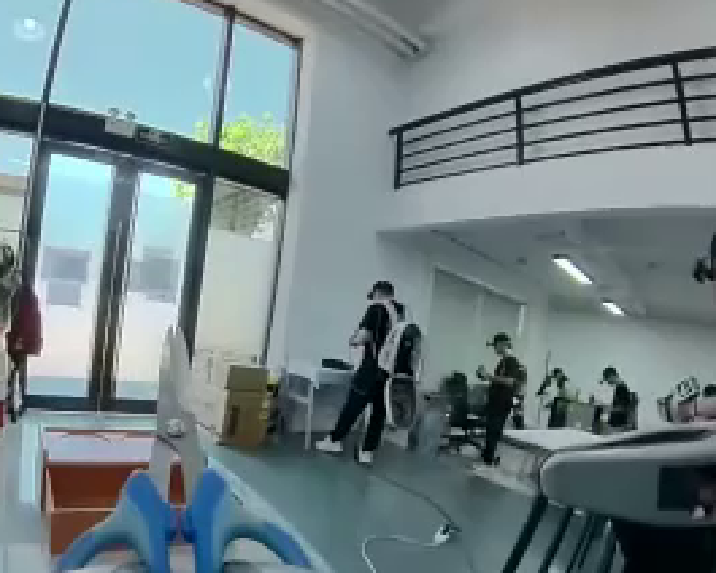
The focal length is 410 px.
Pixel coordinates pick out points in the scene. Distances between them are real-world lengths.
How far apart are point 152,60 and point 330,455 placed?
409.6cm

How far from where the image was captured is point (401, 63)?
5.695m

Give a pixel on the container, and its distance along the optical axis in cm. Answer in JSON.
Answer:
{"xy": [104, 479], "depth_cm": 41.8}

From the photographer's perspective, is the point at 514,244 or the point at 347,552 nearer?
the point at 347,552

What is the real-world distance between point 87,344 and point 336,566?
8.952 feet

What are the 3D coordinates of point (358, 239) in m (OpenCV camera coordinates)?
(0.008, -0.539, 4.906)

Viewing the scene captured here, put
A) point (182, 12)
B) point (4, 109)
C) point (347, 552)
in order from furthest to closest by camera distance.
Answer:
point (182, 12)
point (4, 109)
point (347, 552)

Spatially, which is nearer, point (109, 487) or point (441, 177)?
point (109, 487)

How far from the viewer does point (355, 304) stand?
4.840m

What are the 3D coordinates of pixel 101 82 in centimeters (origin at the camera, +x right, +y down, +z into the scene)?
(-213.1, -201.0, 313.5)

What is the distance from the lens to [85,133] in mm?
2974

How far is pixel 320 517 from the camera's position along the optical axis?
210.9cm

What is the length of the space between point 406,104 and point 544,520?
15.851ft

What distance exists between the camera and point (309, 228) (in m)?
4.404

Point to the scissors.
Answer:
(187, 571)

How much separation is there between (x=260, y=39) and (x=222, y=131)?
4.492 feet

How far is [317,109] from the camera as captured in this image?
179.64 inches

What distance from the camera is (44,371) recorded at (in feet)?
8.619

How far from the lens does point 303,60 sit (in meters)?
4.686
